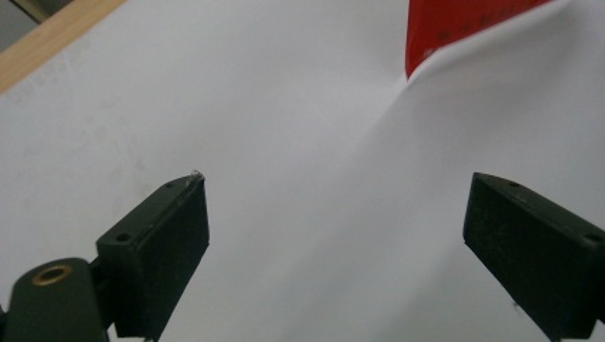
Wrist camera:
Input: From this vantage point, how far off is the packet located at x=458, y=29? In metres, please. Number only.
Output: 0.207
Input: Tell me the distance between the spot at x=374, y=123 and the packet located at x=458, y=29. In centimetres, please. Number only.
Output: 8.3
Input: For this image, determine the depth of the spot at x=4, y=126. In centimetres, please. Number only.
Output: 26.7
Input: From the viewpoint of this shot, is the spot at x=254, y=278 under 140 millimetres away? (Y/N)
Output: N
